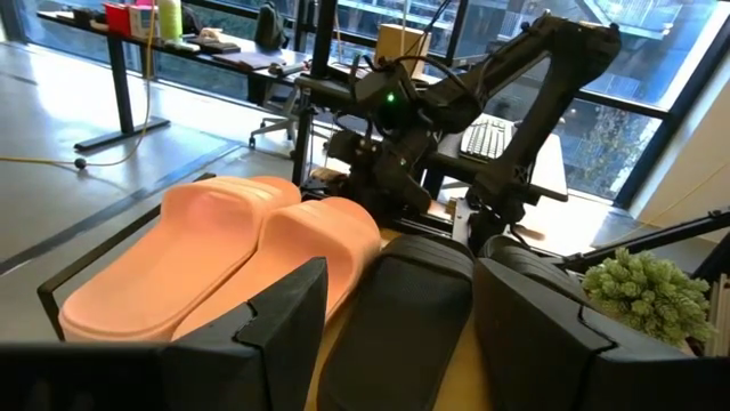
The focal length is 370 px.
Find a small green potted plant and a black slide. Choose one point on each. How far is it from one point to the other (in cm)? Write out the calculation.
Small green potted plant: at (640, 289), depth ≈ 51.0 cm
Black slide: at (386, 364), depth ≈ 24.8 cm
Gap in the image plane ≈ 36.8 cm
Depth gap = 51.0 - 24.8 = 26.2 cm
Total distance = sqrt(gap in the image plane^2 + depth gap^2) = sqrt(36.8^2 + 26.2^2) = 45.2 cm
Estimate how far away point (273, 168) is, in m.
2.770
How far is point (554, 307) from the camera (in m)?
0.073
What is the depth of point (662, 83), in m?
2.991
